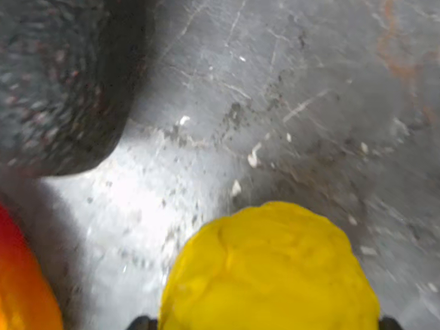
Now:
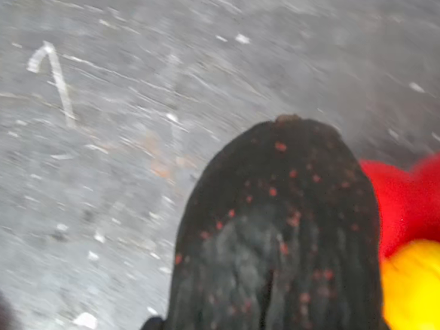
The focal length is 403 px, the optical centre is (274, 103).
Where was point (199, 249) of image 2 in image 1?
moved
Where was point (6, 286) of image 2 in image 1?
[75, 195]
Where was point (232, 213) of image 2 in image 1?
moved
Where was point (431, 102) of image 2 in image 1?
out of view
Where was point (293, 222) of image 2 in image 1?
moved
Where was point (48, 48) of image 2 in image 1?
out of view
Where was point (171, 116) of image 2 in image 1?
out of view
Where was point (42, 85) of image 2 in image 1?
out of view
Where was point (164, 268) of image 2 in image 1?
[368, 250]
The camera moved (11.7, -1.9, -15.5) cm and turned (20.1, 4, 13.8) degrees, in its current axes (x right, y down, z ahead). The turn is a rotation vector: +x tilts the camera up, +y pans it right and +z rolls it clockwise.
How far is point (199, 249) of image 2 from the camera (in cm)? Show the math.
In image 1: it moved, so can't triangulate
Depth ≈ 7.3 cm
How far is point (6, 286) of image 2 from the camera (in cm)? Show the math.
In image 1: (75, 195)
Lens distortion: small, but non-square pixels can throw off triangulation
Depth ≈ 27.8 cm
